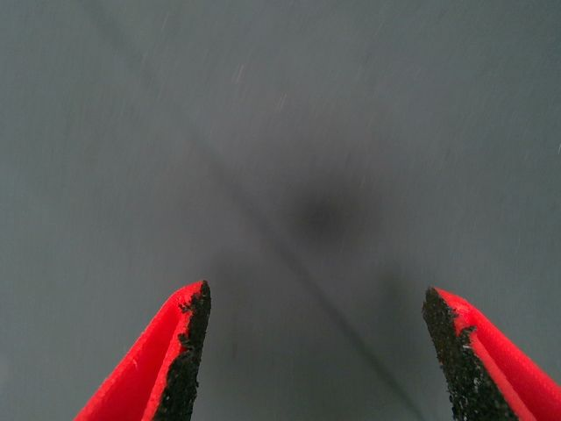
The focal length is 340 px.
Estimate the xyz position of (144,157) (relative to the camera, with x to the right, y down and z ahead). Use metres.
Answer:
(-0.058, -0.023, 0.139)

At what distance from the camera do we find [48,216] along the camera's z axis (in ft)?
0.457

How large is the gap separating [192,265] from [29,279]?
0.068 metres

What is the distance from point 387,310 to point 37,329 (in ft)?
0.491

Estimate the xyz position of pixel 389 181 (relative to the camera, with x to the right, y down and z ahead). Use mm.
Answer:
(44, -14, 145)

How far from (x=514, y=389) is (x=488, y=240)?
3.92 inches

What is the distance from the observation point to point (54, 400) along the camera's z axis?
14.4 centimetres

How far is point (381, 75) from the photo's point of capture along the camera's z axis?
0.141 m

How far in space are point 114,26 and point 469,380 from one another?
0.545 feet

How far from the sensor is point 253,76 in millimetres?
139

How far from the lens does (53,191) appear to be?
139 mm

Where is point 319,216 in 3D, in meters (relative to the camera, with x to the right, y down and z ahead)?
(0.014, 0.001, 0.144)

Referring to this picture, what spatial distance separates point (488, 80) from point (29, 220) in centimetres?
20.1

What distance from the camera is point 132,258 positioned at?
0.142 m

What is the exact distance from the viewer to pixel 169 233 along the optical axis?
0.142m

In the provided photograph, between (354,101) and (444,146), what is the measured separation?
0.043m

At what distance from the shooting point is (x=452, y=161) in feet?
0.477

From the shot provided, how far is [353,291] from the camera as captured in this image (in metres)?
0.147
